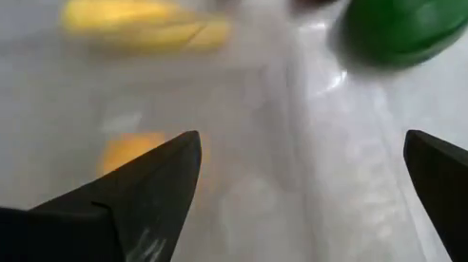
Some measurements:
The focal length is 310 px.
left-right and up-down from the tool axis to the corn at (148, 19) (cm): left 10.6, up 2.7
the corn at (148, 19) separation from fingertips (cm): 18.0
